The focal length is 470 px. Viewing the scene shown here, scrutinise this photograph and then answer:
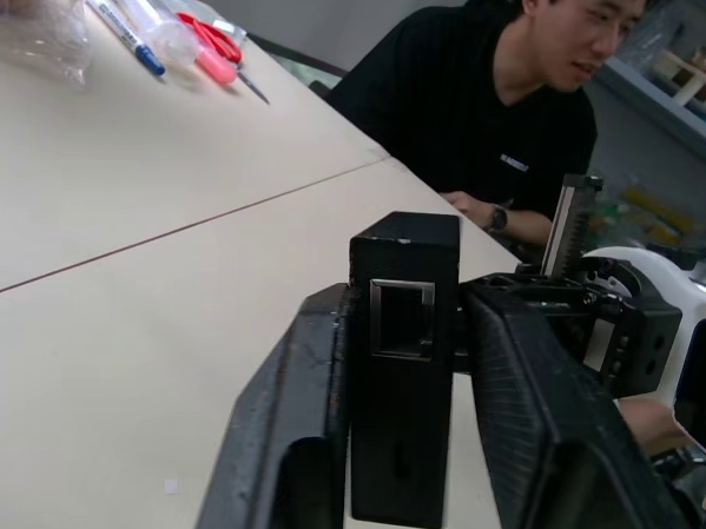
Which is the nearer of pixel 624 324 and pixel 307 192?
pixel 624 324

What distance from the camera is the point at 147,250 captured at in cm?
25.6

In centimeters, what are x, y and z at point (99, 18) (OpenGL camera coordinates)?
(-24.9, 24.3, -45.4)

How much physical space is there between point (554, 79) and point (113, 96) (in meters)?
0.738

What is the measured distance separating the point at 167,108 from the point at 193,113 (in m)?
0.028

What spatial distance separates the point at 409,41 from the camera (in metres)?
0.825

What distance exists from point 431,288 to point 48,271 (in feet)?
0.639

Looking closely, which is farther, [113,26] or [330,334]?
[113,26]

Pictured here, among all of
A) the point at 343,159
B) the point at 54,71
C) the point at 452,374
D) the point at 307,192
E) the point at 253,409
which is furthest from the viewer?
the point at 343,159

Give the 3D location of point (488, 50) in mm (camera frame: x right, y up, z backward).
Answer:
(247, 392, -833)

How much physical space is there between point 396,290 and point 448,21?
0.879 meters

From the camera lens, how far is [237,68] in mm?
573

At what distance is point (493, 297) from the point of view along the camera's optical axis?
89 mm

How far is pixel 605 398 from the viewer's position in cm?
6.3

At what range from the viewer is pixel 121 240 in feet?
0.816

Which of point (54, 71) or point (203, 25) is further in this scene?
point (203, 25)

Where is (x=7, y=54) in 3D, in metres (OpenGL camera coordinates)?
(-0.233, 0.142, -0.312)

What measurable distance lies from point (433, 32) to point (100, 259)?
773 millimetres

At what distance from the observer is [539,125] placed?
861mm

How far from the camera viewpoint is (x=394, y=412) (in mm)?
90

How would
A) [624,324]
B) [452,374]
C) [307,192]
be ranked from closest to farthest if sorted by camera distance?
[452,374] < [624,324] < [307,192]

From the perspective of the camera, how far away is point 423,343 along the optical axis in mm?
89

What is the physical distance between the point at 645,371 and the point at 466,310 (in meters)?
0.098
